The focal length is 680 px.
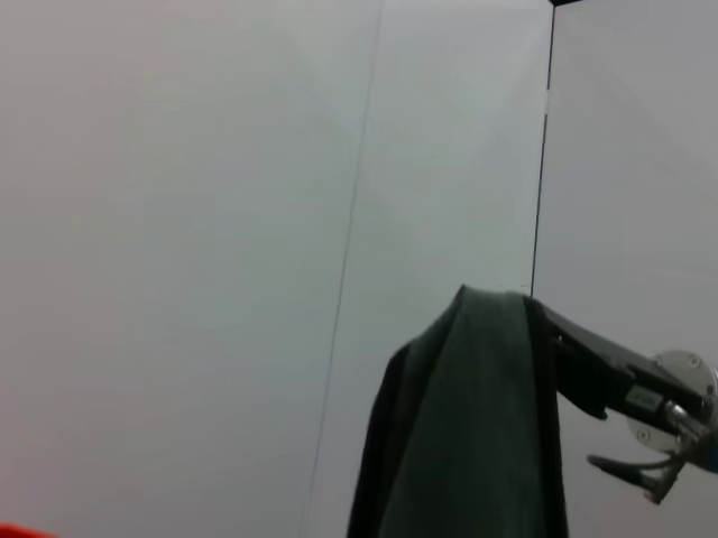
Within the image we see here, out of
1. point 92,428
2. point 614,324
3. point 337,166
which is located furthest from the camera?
point 614,324

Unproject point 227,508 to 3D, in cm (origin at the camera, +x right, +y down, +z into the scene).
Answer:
(-10.2, 19.4, 56.4)

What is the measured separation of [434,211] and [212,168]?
1.092ft

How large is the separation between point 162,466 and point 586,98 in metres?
0.81

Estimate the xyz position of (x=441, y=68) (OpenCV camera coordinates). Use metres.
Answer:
(0.112, -0.254, 0.856)

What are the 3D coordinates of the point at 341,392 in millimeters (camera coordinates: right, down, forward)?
(-10, 121, 681)

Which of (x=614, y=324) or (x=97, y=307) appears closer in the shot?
(x=97, y=307)

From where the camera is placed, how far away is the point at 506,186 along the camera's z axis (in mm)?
959

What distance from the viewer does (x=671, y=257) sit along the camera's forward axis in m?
0.89

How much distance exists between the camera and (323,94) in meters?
0.69

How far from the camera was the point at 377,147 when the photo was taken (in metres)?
0.75

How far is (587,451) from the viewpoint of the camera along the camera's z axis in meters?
0.89

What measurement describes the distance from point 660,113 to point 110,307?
2.578ft

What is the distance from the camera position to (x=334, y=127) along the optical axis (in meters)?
0.70

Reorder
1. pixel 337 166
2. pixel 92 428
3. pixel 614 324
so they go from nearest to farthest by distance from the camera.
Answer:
pixel 92 428
pixel 337 166
pixel 614 324

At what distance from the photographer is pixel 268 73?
630 millimetres

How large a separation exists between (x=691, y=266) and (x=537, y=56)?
1.310ft

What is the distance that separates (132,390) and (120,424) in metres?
0.03

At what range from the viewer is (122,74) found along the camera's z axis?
1.681ft

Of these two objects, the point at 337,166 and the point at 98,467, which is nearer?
the point at 98,467

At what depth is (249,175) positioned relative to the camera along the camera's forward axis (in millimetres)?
604

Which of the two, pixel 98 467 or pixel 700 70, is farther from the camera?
pixel 700 70

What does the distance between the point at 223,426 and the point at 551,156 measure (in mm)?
685
